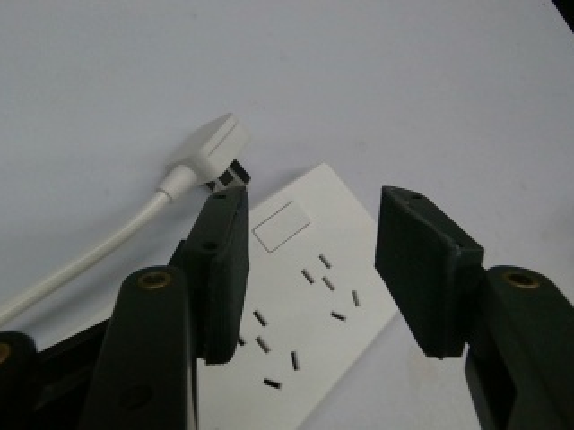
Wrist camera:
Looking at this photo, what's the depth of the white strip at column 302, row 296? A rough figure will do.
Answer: About 18cm
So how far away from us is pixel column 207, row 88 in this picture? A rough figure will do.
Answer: About 24cm
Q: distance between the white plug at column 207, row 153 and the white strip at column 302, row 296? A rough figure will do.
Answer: About 8cm
